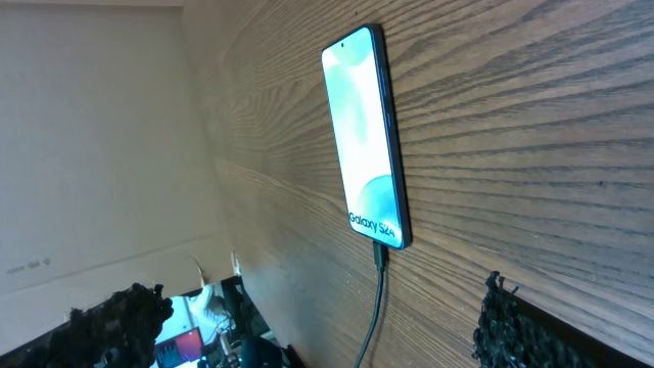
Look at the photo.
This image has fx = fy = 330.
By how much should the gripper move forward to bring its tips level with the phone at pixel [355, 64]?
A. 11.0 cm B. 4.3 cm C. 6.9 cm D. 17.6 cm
D. 17.6 cm
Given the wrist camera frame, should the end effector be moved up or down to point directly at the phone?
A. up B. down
A. up
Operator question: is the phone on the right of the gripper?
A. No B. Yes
B. Yes
